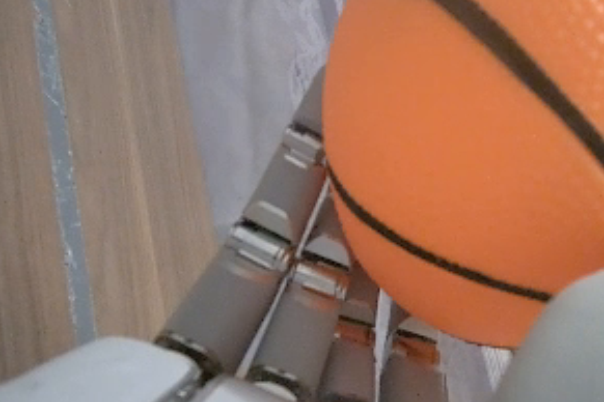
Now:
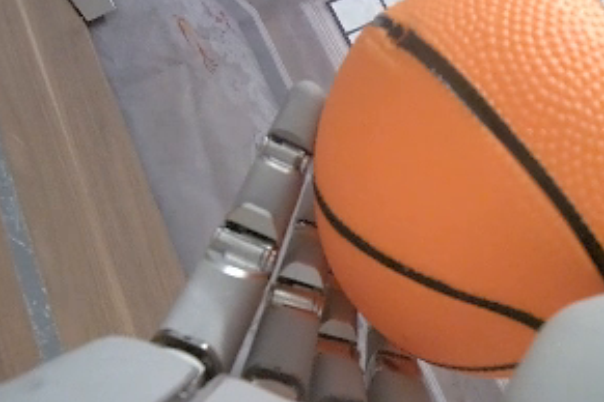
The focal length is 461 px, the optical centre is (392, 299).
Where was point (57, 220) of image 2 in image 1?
[91, 90]
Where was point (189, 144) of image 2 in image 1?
[232, 50]
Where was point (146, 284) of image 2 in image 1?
[166, 177]
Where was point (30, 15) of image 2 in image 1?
out of view
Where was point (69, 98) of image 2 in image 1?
out of view
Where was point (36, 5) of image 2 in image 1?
out of view
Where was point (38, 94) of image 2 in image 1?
out of view
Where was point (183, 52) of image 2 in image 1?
out of view
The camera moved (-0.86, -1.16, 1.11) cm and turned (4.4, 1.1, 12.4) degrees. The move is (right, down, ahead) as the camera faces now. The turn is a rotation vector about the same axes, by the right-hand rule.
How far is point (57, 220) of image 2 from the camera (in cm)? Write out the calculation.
Match in image 1: (91, 90)
Lens distortion: small, but non-square pixels can throw off triangulation
Depth ≈ 32.7 cm
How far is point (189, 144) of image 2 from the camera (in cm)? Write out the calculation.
Match in image 1: (232, 50)
Lens distortion: small, but non-square pixels can throw off triangulation
Depth ≈ 60.3 cm
